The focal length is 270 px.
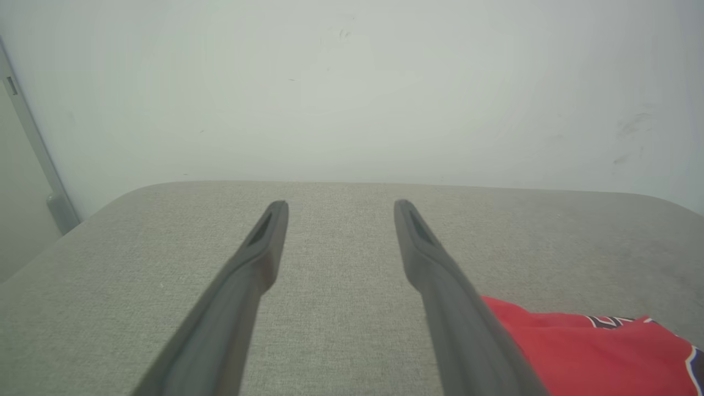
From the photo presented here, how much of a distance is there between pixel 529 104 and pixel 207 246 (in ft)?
2.28

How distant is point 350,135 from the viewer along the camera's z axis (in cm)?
62.7

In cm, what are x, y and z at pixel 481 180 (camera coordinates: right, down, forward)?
(33.7, -1.8, 69.1)

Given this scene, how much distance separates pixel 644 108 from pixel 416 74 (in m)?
0.58

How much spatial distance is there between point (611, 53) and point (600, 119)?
0.15 m

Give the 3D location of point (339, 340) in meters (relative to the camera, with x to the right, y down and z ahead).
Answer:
(-0.009, 0.127, 0.223)

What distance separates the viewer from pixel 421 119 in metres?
0.61

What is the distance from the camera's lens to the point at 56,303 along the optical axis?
0.24 meters

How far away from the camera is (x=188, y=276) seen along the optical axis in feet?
0.90

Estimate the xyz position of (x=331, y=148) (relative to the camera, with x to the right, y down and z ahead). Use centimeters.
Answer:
(-4.4, -9.4, 64.0)

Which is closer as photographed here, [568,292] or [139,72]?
[568,292]

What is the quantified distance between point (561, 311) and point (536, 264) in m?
0.06

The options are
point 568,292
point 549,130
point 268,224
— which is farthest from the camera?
point 549,130

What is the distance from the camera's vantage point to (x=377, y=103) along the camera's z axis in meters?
0.59

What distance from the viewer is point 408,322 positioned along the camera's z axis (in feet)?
0.79

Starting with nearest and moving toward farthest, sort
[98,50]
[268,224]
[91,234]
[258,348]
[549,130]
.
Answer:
1. [268,224]
2. [258,348]
3. [91,234]
4. [98,50]
5. [549,130]

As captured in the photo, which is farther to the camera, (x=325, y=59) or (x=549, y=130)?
(x=549, y=130)

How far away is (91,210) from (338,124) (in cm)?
71.3

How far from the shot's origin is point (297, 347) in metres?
0.22

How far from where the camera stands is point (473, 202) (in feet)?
1.44

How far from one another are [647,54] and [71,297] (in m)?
1.07

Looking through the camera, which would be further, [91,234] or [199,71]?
[199,71]

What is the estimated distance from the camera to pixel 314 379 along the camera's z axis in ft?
0.64
